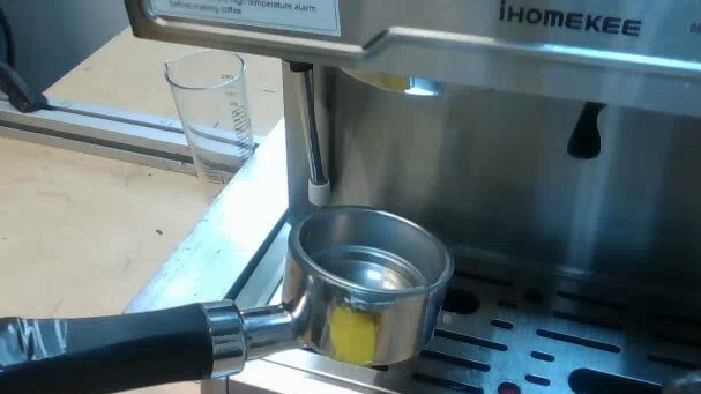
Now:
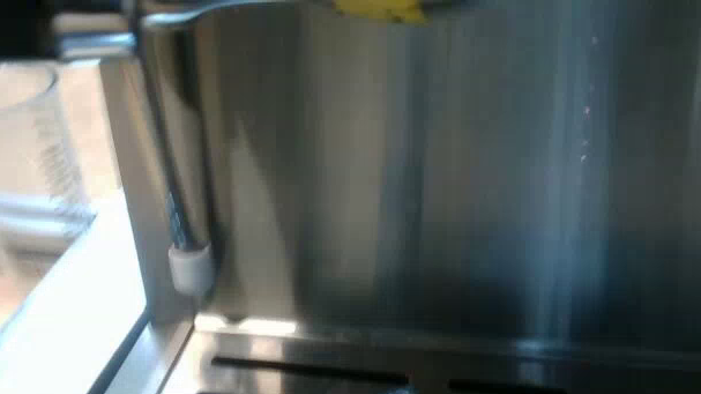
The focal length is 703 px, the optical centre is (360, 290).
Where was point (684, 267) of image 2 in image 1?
[583, 221]
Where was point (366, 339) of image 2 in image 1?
hidden
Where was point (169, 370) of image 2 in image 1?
hidden
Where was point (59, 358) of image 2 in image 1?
[240, 232]
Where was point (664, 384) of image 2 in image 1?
[567, 284]
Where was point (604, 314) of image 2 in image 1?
[541, 242]
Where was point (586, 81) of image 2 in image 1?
[532, 121]
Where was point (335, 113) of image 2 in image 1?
[404, 121]
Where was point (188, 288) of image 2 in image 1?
[316, 201]
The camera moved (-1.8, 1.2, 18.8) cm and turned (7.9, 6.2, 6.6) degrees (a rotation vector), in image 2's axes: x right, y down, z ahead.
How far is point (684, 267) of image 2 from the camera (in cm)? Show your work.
Same point in image 1: (583, 221)
Lens distortion: small
Corrected for the turn = (583, 221) rotated by (-7.9, -6.2, -6.6) degrees = (497, 299)
Parallax in x = 497 - 684 = -187 px
Pixels from centre = 497 - 360 = 137 px
Depth = (focal length * move right - pixels from centre * move ahead) / parallax = (703 * (-1.8) - 137 * 18.8) / (-187) = (-1265.4 - 2575.6) / (-187) = -3841 / (-187) = 20.5 cm
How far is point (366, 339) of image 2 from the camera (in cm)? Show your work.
Same point in image 1: hidden, so can't triangulate
Depth: about 24.2 cm
